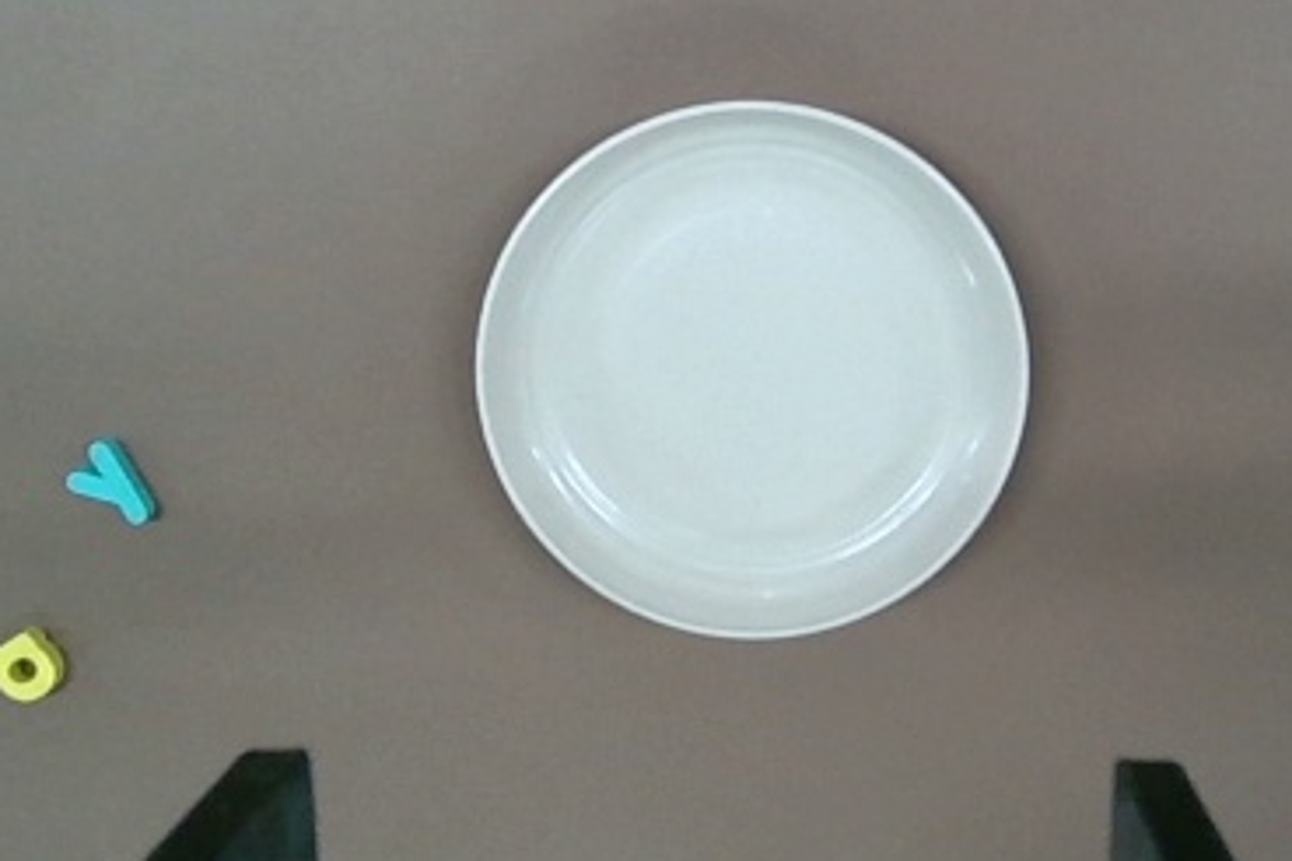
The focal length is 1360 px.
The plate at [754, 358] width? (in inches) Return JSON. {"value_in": 8}
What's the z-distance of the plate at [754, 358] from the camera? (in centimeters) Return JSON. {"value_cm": 51}
